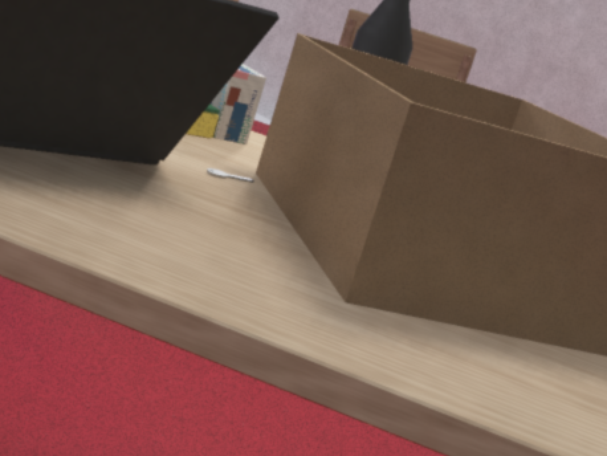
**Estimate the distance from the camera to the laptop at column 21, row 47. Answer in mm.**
865

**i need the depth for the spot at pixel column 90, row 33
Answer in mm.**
880

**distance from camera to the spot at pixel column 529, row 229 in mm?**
837

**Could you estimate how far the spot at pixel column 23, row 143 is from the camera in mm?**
974

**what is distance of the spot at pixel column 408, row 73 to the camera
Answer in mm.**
1188

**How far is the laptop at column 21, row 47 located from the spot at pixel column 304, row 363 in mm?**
387

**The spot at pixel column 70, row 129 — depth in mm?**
980

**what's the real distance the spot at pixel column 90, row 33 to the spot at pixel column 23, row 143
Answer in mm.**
153

